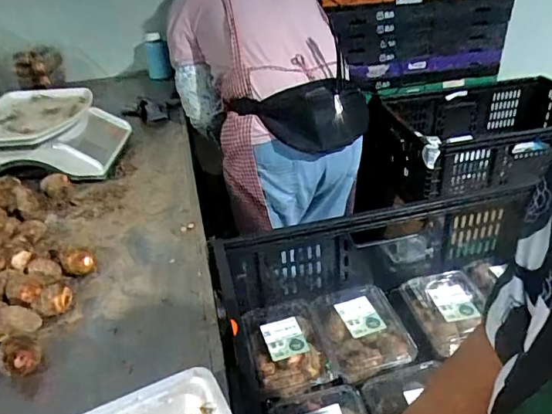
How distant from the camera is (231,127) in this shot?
103.2 centimetres

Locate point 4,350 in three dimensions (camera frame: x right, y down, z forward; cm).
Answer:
(-31.7, 16.8, 55.7)

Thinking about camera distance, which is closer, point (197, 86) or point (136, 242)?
point (136, 242)

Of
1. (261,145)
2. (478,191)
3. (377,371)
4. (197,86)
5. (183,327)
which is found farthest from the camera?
(478,191)

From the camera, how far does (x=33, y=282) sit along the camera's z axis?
662mm

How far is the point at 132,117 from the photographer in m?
1.193

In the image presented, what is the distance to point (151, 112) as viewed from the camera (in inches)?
48.63

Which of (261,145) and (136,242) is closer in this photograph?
(136,242)

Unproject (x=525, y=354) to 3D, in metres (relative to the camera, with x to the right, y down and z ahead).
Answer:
(0.128, 0.076, 0.234)

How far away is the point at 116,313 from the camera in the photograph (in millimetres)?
647

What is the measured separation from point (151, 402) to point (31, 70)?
116.0 cm

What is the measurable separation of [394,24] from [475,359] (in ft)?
3.683

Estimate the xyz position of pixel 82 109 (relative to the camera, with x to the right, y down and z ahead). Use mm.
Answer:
(-410, -207, 1021)

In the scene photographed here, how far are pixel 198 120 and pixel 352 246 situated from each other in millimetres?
544

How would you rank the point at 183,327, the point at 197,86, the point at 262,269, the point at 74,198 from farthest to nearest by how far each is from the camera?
the point at 197,86 > the point at 74,198 > the point at 262,269 > the point at 183,327

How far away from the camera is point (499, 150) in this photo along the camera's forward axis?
1155mm

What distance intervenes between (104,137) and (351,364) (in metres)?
0.704

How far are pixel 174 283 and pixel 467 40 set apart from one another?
3.622ft

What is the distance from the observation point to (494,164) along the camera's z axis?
1177 mm

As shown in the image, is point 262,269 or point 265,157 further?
point 265,157

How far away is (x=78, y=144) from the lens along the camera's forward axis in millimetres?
994

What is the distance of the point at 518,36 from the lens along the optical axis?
1.421 m

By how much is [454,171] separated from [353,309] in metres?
0.553
